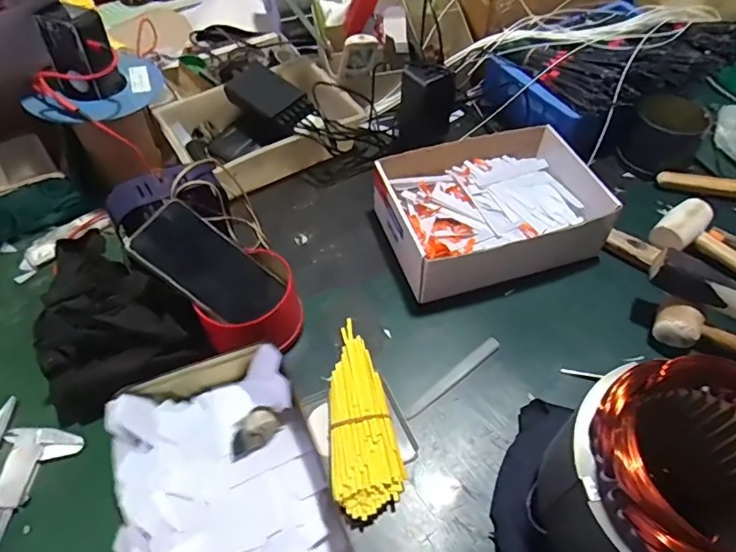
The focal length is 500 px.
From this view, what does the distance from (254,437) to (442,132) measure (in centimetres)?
48.1

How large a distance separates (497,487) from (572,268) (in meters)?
0.289

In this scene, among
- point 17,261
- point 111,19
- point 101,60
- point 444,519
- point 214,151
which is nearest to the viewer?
point 444,519

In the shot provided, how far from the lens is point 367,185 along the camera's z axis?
70.0 cm

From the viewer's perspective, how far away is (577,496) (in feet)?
1.048

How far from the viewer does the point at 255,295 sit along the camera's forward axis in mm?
541

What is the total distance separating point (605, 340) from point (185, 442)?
43.5cm

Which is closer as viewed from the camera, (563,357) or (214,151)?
(563,357)

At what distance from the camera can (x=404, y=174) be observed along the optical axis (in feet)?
2.133

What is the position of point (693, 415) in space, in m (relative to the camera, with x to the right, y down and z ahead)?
(0.234, 0.100, 0.355)

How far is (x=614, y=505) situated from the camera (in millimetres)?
303

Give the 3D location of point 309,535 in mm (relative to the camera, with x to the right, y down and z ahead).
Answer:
(-43, 193, 375)

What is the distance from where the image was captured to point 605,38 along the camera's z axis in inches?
28.45

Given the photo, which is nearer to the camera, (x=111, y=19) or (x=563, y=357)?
(x=563, y=357)

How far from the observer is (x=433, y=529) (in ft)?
1.425

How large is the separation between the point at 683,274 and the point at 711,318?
0.206 feet

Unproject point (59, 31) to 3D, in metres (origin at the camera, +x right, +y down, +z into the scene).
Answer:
(-0.328, -0.260, 0.547)

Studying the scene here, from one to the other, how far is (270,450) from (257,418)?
0.099 feet

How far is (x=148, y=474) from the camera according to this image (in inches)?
15.26

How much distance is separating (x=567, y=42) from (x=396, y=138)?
0.969 feet

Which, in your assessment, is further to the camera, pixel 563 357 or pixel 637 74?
pixel 637 74

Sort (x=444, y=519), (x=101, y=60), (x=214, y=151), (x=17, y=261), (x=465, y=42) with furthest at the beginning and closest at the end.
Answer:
1. (x=465, y=42)
2. (x=214, y=151)
3. (x=17, y=261)
4. (x=101, y=60)
5. (x=444, y=519)

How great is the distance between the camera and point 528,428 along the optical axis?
0.469m
